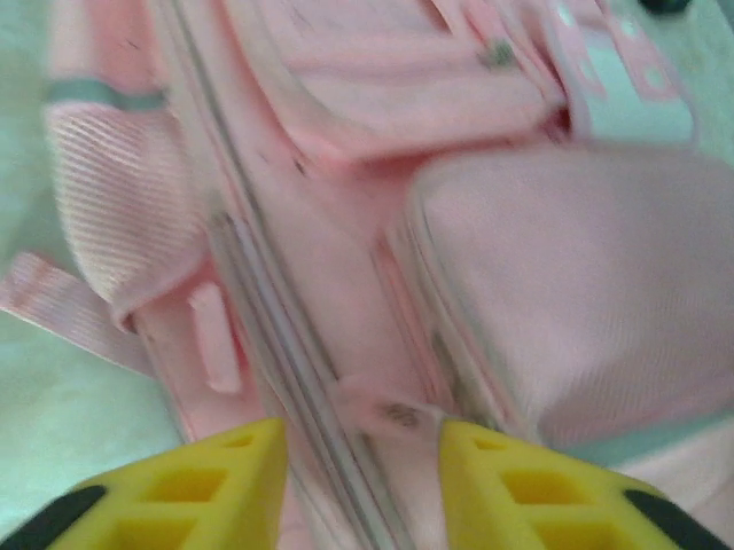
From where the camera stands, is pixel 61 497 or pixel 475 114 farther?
pixel 475 114

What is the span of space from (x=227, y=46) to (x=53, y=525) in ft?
0.49

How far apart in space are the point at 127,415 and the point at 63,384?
0.03 m

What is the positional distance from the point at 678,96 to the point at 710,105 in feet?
0.98

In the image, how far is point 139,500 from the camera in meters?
0.06

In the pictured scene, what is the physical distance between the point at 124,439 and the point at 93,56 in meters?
0.15

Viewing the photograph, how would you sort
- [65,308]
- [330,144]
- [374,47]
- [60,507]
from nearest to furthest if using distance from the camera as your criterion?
[60,507] < [330,144] < [374,47] < [65,308]

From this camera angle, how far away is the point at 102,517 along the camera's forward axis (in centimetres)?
5.8

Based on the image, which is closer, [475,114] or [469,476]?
[469,476]

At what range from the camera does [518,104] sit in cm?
18.3

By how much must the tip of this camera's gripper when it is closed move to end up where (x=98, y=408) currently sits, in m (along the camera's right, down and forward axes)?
(-0.111, 0.021, 0.095)

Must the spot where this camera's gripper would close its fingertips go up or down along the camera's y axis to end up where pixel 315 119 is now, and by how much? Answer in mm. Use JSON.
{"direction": "up", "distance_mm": 86}

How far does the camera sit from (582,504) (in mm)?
61

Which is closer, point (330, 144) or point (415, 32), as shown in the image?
point (330, 144)

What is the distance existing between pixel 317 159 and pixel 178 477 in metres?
0.11

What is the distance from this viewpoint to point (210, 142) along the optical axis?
0.14m

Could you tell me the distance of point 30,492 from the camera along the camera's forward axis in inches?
6.83

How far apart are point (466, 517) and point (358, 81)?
5.43 inches

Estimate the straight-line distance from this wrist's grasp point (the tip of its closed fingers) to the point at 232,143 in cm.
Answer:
9.8

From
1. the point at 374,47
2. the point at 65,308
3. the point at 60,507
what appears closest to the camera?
the point at 60,507

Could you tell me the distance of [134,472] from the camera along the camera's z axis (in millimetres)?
69

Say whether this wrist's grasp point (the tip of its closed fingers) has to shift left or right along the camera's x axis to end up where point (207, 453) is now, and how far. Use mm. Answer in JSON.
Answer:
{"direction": "left", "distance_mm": 26}

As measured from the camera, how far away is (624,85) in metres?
0.21

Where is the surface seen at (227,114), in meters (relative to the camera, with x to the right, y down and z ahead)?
(-0.042, -0.053, 0.145)

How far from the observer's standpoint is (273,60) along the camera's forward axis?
0.15 metres

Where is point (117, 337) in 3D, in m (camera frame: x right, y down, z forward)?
(-0.107, 0.026, 0.198)

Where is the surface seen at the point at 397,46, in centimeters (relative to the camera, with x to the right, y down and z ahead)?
(1.5, -8.9, 17.2)
